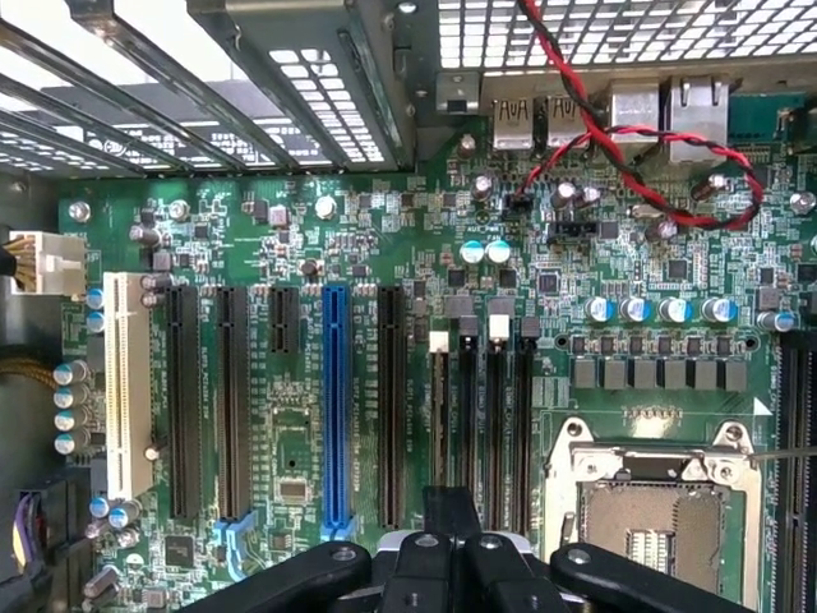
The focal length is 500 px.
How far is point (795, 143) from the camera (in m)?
0.175
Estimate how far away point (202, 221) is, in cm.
19.7
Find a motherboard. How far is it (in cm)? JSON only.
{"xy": [310, 348], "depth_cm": 19.5}
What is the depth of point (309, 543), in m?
0.198
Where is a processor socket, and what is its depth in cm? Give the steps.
Location: (651, 503)
Endpoints: (543, 505), (761, 516)
Apparent span = √((761 − 543)² + (516 − 505)²) = 218 px
Physical span ≈ 7.8 cm
Distance from the camera = focal length × physical span / apparent span = 500 × 7.8 / 218 = 17.9 cm
